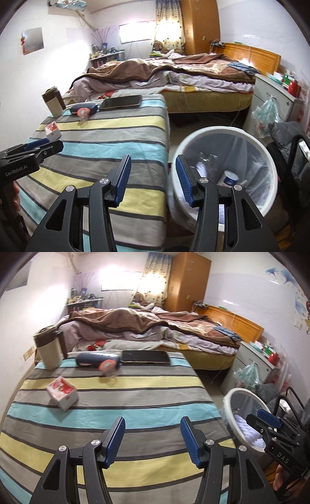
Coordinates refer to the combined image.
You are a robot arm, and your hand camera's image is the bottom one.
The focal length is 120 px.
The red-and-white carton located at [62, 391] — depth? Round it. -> 19 centimetres
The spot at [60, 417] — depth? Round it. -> 18 centimetres
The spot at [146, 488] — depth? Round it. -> 13 centimetres
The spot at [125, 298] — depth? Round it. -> 207 centimetres
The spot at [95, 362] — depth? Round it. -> 30 centimetres
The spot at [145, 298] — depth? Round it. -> 213 centimetres
